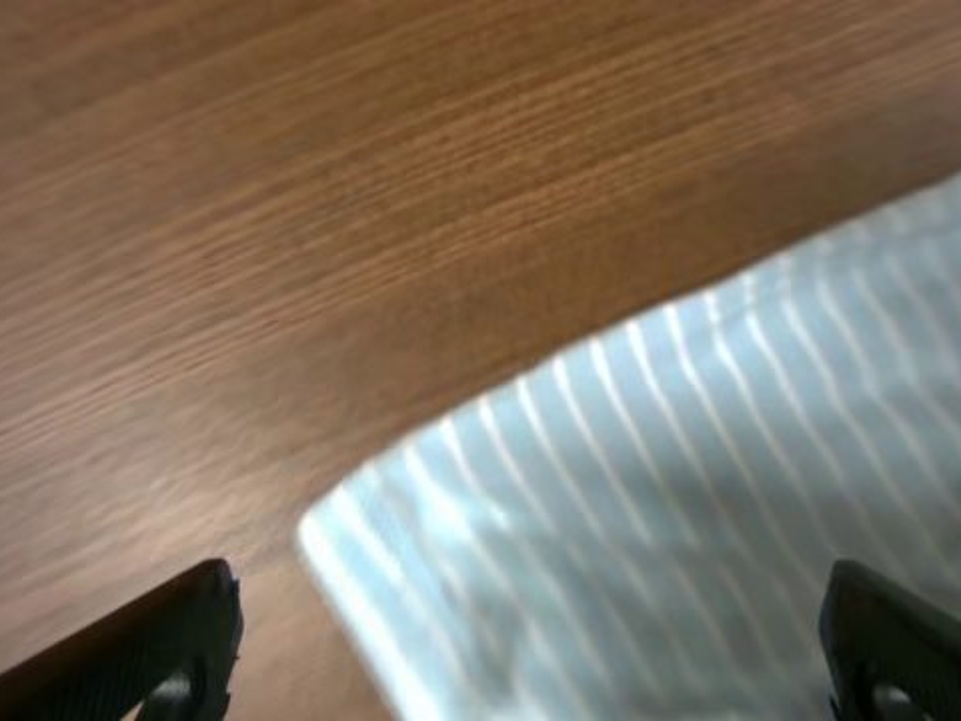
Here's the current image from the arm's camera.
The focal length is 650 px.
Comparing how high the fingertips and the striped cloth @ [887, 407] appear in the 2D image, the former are lower.
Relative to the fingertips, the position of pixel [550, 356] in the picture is higher.
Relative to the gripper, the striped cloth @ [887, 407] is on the right.
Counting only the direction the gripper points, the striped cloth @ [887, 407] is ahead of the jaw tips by 8 cm.
